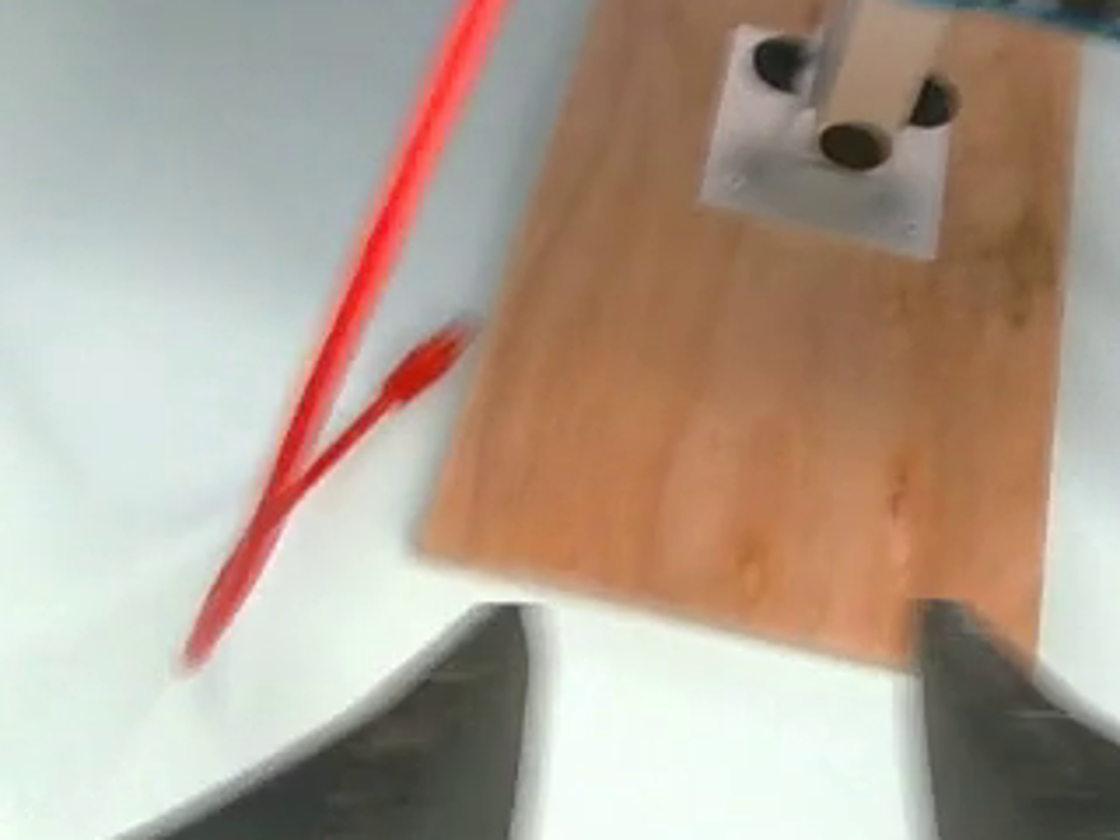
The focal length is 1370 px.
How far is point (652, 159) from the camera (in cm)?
55.4
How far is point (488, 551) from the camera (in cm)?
47.1
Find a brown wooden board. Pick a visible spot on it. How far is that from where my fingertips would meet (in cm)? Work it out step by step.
Where the fingertips would meet: pixel (718, 632), depth: about 14.9 cm
Brown wooden board: pixel (743, 425), depth: about 50.9 cm
Ahead = object depth - fingertip depth = 50.9 - 14.9 = 36.0 cm
Right of the fingertips: about 0.5 cm
Down from the fingertips: about -3.4 cm
Straight-line distance = sqrt(ahead^2 + right^2 + down^2) = sqrt(36.0^2 + 0.5^2 + (-3.4)^2) = 36.2 cm
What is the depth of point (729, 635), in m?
0.482
